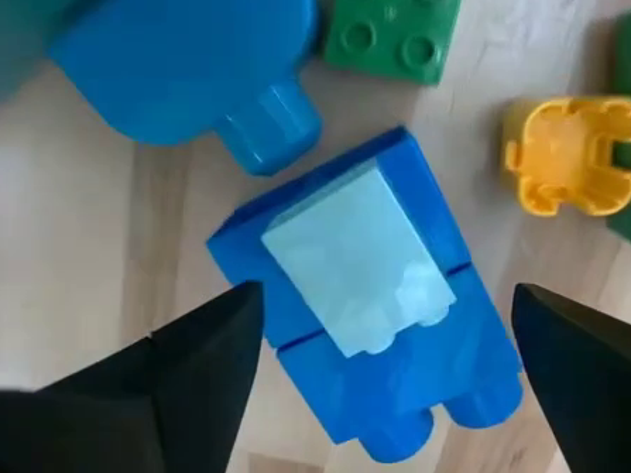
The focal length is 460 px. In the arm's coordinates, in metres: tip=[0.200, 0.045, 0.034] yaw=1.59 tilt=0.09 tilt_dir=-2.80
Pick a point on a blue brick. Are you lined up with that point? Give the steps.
Blue brick: at (369, 298)
Where the gripper would land: (390, 288)
Gap right in the image: about -0.005 m
Gap up in the image: about -0.003 m
Image right, in the arm's axes = (cos(yaw), sin(yaw)) = (cos(1.59), sin(1.59)) = (-0.019, 1.000)
Image up, in the arm's axes = (-sin(yaw), cos(yaw)) = (-1.000, -0.019)
Move = gap right * image right + gap up * image up = -0.005 * (-0.019, 1.000) + (-0.003) * (-1.000, -0.019) = (0.003, -0.005) m
Goal = tip + move = (0.200, 0.045) + (0.003, -0.005) = (0.203, 0.040) m
Length of the move = sqrt(0.003^2 + (-0.005)^2) = 0.006 m
Lined up (within 0.02 m)? 0.006 < 0.02, so yes
